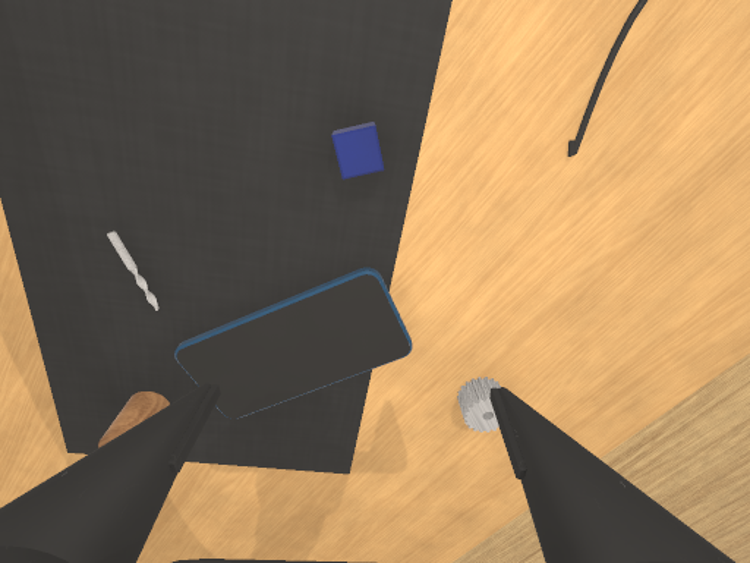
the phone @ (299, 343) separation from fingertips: 152 mm
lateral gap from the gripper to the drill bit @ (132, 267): Left by 151 mm
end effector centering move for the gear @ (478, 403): Right by 82 mm; down by 121 mm
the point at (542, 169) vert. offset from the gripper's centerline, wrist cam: Up by 45 mm
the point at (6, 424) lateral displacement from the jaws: Left by 290 mm
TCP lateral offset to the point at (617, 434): Right by 220 mm
